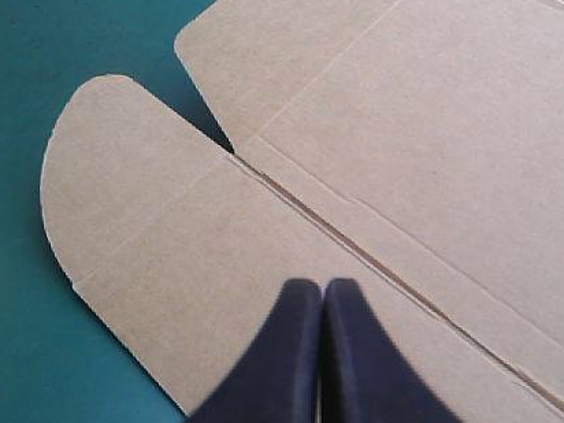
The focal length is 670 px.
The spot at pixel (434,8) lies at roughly 36 centimetres from the camera.
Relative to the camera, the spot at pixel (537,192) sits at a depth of 29 centimetres.
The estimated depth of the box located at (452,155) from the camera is 31 centimetres.
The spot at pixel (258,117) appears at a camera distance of 35 centimetres.
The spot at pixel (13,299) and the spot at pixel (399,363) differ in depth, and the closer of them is the spot at pixel (399,363).
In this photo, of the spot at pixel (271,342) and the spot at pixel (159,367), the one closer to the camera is the spot at pixel (271,342).
